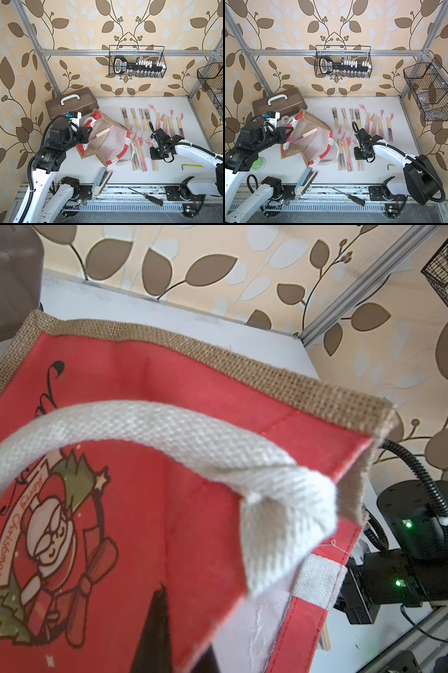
In this photo, of pixel (201, 262) and pixel (321, 663), the more distant one is pixel (201, 262).
Pixel (437, 584) has a depth from the camera of 14.4 inches.
The camera depth at pixel (202, 668) is 2.6 inches.
Measured in 3D, the distance from pixel (321, 663) to pixel (97, 235) is 29.5 inches.
